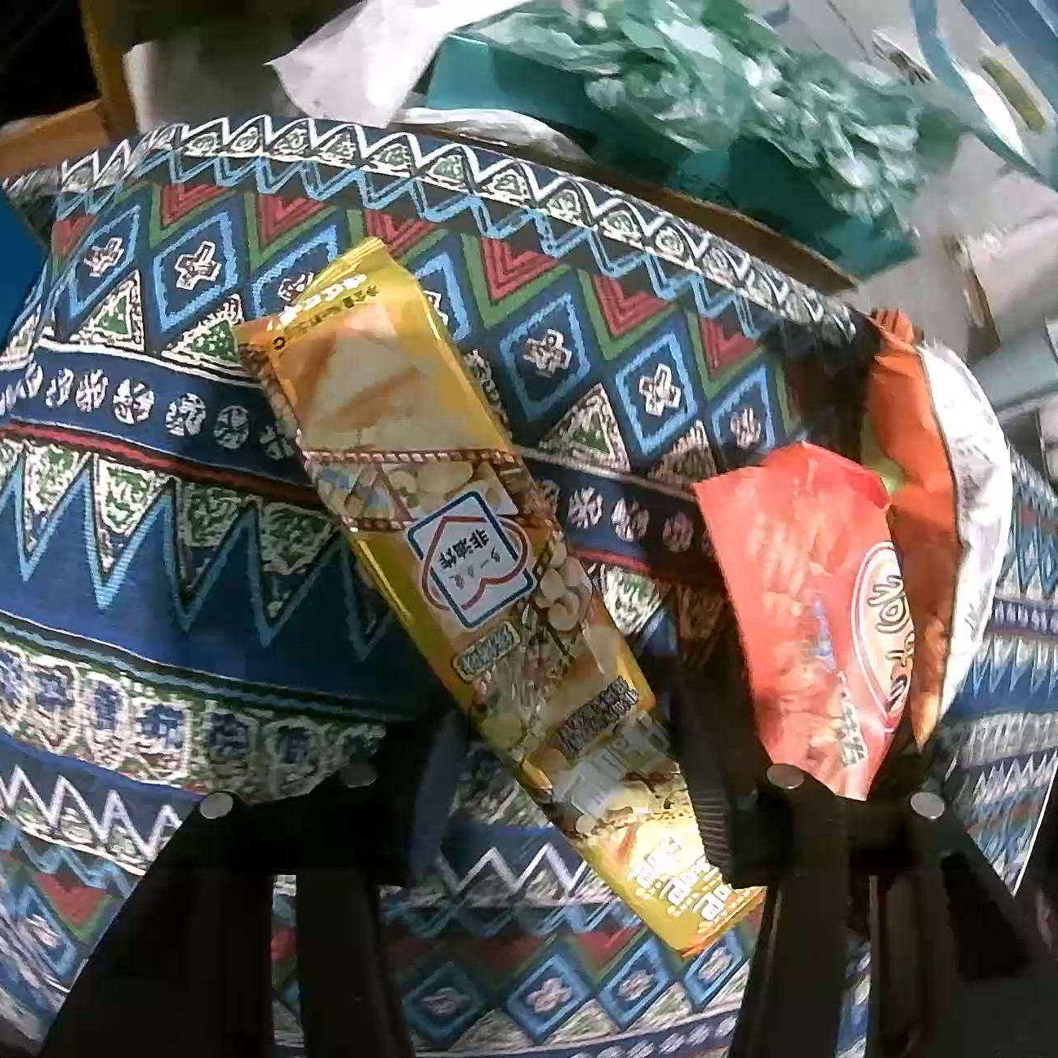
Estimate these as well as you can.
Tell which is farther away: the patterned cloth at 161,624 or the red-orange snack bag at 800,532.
the red-orange snack bag
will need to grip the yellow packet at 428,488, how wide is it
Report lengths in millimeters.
37 millimeters
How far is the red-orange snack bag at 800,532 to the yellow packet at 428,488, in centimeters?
9.3 centimeters
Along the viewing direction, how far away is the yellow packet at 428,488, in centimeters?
9.4 centimeters
